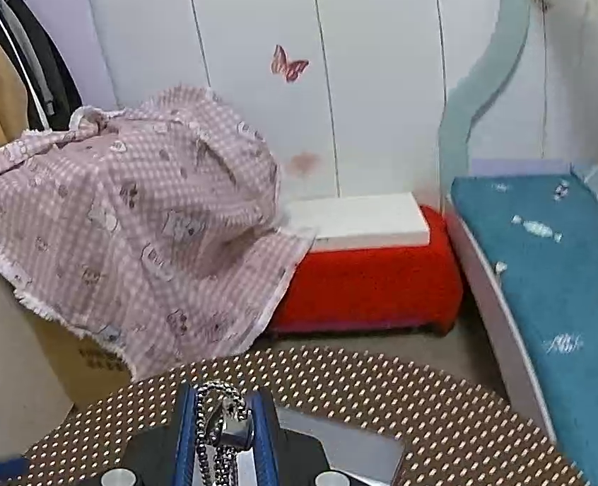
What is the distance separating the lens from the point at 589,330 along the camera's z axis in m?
0.781

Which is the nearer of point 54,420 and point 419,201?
point 54,420

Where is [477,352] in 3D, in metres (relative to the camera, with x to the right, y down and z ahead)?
(0.608, 0.344, 1.344)

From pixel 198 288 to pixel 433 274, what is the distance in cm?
71.0

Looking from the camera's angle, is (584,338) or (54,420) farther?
(54,420)

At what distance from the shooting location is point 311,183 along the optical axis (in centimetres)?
157.0

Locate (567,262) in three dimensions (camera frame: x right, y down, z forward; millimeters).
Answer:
(719, 30, 998)

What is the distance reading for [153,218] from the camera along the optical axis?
0.901 m

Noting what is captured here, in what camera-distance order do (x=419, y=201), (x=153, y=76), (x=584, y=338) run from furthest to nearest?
(x=419, y=201), (x=153, y=76), (x=584, y=338)

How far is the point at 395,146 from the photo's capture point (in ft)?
4.864

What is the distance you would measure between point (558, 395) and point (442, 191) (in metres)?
0.969

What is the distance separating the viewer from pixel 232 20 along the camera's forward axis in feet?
4.262

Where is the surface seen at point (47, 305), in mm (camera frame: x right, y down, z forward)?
(-601, 141, 916)

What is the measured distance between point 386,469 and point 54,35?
157.5cm

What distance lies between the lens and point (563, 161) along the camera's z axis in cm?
142.7

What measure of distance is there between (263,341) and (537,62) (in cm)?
138.9

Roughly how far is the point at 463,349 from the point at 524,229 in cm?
45.6

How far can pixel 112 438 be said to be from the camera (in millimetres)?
361

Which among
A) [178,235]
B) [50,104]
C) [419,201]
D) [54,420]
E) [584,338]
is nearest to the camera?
[584,338]

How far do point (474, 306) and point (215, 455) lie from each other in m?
1.547

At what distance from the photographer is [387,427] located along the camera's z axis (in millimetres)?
352

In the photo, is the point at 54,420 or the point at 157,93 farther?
the point at 157,93

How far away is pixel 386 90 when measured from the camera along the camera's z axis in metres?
1.392
